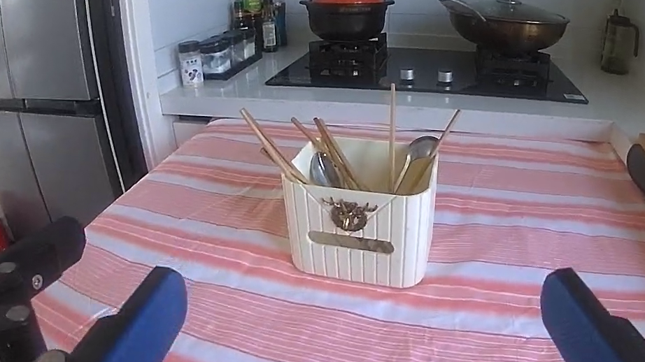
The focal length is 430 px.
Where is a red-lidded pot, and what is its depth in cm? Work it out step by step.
Location: (343, 16)
Endpoints: (308, 12), (385, 12)
Span in pixels = 385 - 308 = 77 px
Real span ≈ 20.4 cm
Depth = focal length * real span / span in pixels = 430 * 20.4 / 77 = 113.9 cm
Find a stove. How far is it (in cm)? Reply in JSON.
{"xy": [367, 66], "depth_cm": 110.3}
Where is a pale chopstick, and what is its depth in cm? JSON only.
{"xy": [278, 158], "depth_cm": 47.0}
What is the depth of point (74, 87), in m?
0.957
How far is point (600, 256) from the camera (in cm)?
49.4
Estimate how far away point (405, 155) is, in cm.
53.8
